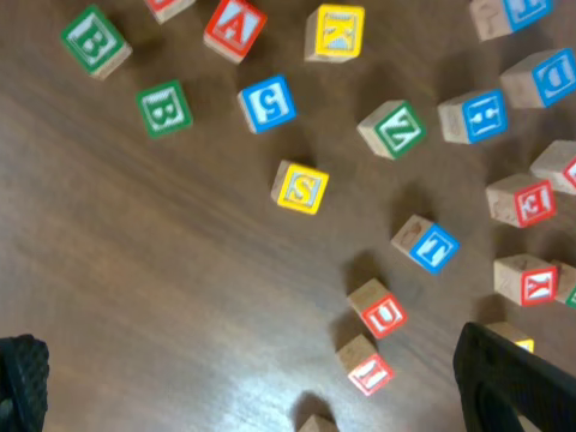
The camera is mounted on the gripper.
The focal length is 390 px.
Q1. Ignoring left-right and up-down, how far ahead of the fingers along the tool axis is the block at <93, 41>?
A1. 19.6 centimeters

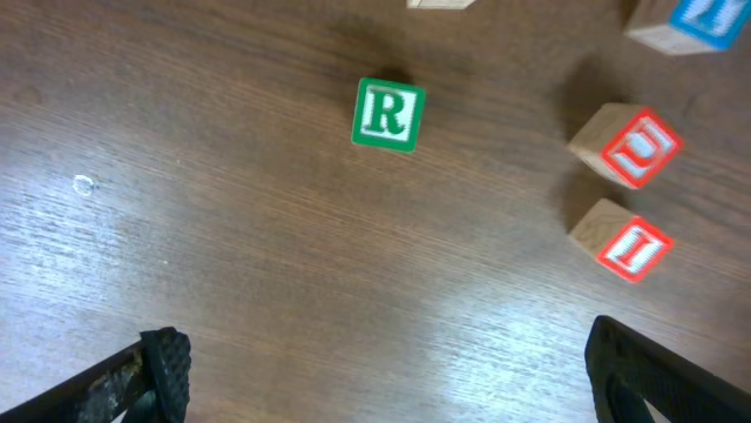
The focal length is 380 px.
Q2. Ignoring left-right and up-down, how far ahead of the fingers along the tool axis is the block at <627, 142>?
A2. 10.6 centimeters

